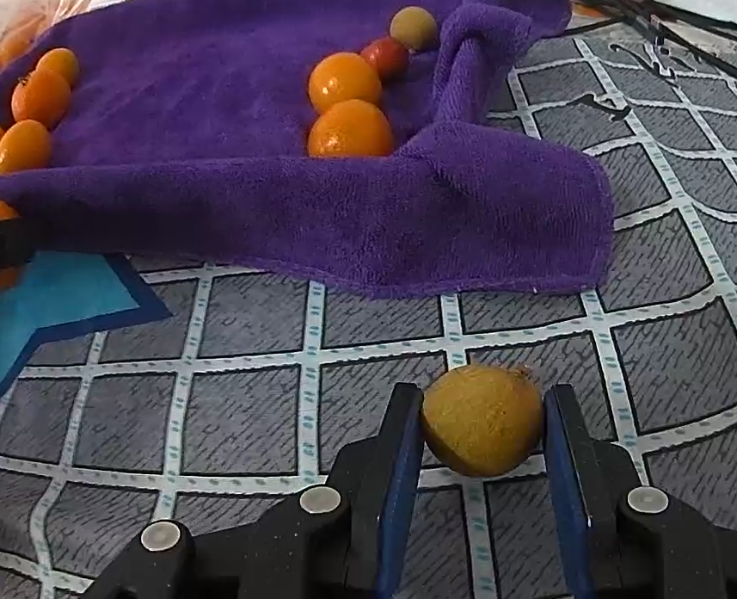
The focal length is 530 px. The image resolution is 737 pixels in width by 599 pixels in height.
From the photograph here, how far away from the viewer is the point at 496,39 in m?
0.193

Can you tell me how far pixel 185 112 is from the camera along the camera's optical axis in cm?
25.3

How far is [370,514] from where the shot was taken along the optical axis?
76 mm

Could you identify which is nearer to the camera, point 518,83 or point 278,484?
point 278,484

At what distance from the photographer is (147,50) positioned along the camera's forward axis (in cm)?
32.3

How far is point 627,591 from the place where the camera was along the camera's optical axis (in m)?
0.057

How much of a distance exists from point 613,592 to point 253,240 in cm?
14.9

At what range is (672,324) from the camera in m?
0.136

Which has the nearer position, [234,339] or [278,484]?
[278,484]

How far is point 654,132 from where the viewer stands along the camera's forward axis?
0.192 meters

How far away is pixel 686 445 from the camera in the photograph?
11.6 centimetres

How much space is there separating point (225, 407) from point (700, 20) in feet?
1.215

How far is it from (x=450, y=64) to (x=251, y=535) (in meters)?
0.191

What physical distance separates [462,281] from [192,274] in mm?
98

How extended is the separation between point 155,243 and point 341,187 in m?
0.083

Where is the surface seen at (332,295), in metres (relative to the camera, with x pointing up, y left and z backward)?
(0.001, 0.012, -0.172)

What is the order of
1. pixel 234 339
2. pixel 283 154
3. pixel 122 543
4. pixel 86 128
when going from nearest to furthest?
1. pixel 122 543
2. pixel 234 339
3. pixel 283 154
4. pixel 86 128

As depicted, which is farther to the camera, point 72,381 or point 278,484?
point 72,381

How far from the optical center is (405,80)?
0.237 meters

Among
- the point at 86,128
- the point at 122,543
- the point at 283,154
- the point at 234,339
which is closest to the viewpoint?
the point at 122,543

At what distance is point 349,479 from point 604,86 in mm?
212

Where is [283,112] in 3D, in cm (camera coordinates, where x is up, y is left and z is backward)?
(8.5, 4.2, -23.4)

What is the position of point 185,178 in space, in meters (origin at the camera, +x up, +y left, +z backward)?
(0.039, 0.063, -0.169)
